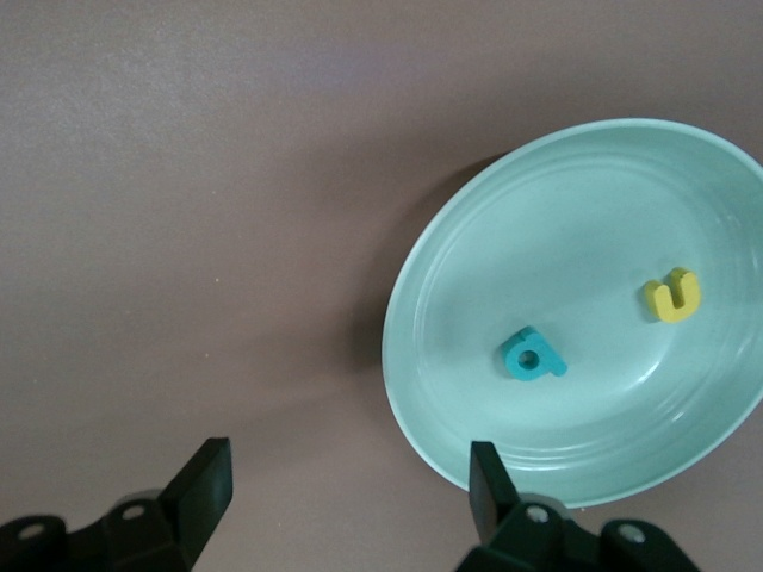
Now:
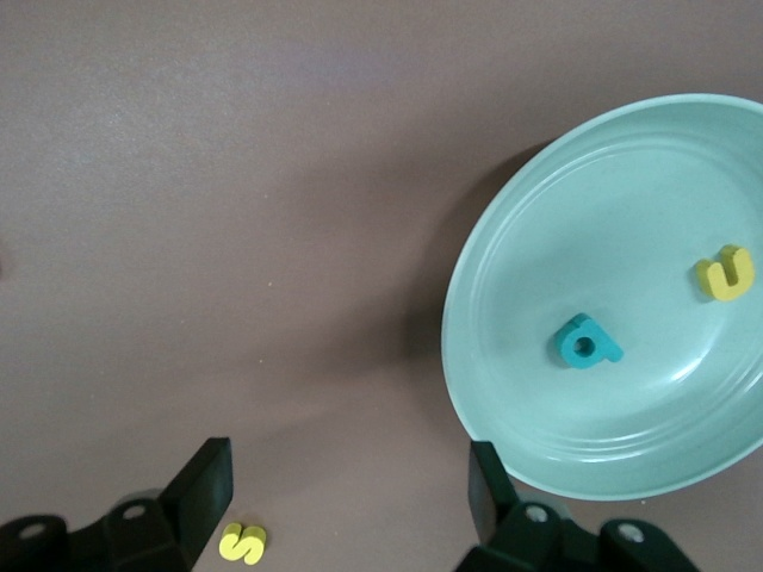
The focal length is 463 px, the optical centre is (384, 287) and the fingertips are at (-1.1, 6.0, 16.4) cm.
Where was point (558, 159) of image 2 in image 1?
[512, 172]
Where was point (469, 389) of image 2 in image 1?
[410, 394]
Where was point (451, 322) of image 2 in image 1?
[392, 329]
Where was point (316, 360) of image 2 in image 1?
[261, 357]
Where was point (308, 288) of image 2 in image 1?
[255, 286]
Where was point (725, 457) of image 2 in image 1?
[662, 471]
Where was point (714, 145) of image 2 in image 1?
[668, 169]
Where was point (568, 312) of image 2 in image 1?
[515, 325]
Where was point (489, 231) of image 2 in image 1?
[437, 241]
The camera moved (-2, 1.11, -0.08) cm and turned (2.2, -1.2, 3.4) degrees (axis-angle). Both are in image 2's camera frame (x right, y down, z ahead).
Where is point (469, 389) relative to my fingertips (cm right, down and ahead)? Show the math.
Match in image 1: (410, 394)
Lens distortion: small
With the camera's turn undone = (410, 394) rotated by (-2.2, 1.2, -3.4) degrees = (427, 411)
Shift in x = 427 − 469 = -42 px
Pixels from centre = 427 − 384 = 43 px
Depth = (focal length × move right − pixels from centre × move ahead) / shift = (463 × (-2) − 43 × (-0.08)) / (-42) = (-926 − (-3.44)) / (-42) = -922.56 / (-42) = 22.0 cm
Right of the camera = (x − centre x) × depth / focal length = (469 − 384) × 22.0 / 463 = 4.0 cm
Down from the camera = (y − centre y) × depth / focal length = (389 − 287) × 22.0 / 463 = 4.8 cm
Offset = (right, down, depth) − fingertips = (4.0, 4.8, 22.0) − (-1.1, 6.0, 16.4) = (5.1, -1.2, 5.6) cm
Would closing now pinch that exact spot? no
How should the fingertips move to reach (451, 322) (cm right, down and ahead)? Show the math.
Match in image 1: (392, 329)
Lens distortion: small
With the camera's turn undone = (392, 329) rotated by (-2.2, 1.2, -3.4) degrees = (405, 346)
Shift in x = 405 − 451 = -46 px
Pixels from centre = 405 − 384 = 21 px
Depth = (focal length × move right − pixels from centre × move ahead) / shift = (463 × (-2) − 21 × (-0.08)) / (-46) = (-926 − (-1.68)) / (-46) = -924.32 / (-46) = 20.1 cm
Right of the camera = (x − centre x) × depth / focal length = (451 − 384) × 20.1 / 463 = 2.9 cm
Down from the camera = (y − centre y) × depth / focal length = (322 − 287) × 20.1 / 463 = 1.5 cm
Offset = (right, down, depth) − fingertips = (2.9, 1.5, 20.1) − (-1.1, 6.0, 16.4) = (4.0, -4.5, 3.7) cm
Would closing now pinch that exact spot? no
